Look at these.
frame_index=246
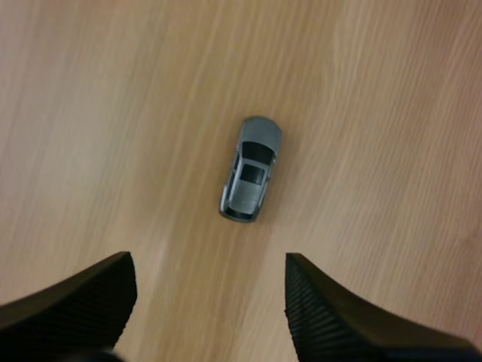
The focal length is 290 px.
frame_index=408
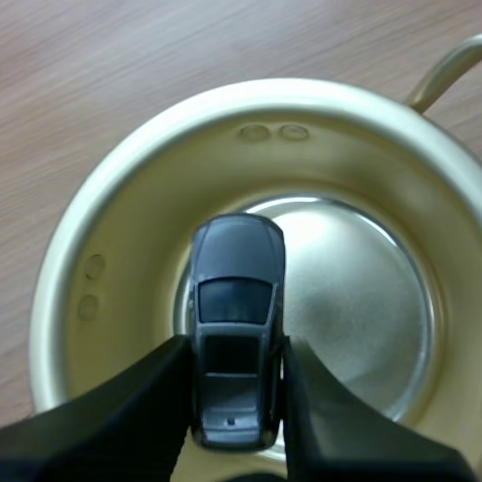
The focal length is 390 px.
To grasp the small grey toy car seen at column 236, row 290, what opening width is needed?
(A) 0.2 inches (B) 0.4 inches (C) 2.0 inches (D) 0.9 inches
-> (D)
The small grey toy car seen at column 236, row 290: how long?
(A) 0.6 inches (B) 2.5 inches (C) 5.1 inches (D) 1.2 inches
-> (B)
